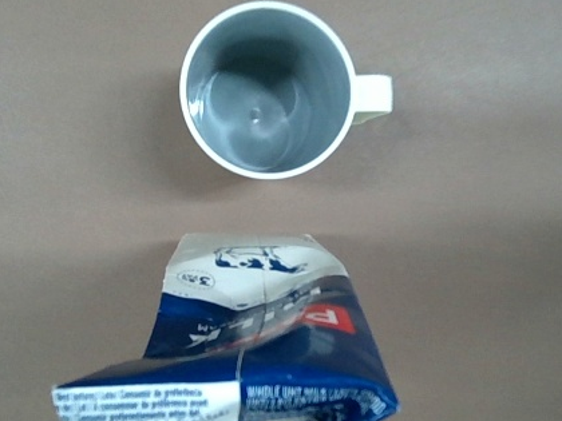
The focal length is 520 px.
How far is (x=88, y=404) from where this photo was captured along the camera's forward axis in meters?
0.091

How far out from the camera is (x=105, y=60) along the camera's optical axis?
1.051 ft

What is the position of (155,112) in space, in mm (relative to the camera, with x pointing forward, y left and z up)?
(326, 77, 60)

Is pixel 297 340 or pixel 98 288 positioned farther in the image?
pixel 98 288

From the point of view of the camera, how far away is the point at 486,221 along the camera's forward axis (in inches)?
13.93

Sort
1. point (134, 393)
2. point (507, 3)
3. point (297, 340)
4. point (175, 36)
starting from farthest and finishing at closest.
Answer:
point (507, 3)
point (175, 36)
point (297, 340)
point (134, 393)

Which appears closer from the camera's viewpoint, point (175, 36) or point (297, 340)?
point (297, 340)

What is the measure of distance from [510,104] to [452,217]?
8.3 cm

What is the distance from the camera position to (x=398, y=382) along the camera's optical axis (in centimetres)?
35.4

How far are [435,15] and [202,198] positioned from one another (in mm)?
190

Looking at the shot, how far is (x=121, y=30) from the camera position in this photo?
0.320 metres

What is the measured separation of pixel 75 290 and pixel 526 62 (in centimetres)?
33.0

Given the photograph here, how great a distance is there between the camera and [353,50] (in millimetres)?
337

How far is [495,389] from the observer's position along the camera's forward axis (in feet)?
1.189

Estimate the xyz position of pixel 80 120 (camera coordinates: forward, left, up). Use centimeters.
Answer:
(32.1, 12.2, 5.4)

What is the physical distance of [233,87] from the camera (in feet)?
1.061

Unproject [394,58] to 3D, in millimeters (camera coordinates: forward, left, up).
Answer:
(340, -72, 97)

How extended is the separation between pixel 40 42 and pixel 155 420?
0.289m

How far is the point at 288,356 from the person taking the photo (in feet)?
0.346

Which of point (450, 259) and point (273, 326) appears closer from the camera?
point (273, 326)

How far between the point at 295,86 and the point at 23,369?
25.0 cm

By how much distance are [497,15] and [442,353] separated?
0.229 meters

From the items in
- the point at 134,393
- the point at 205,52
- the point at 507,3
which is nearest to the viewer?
the point at 134,393
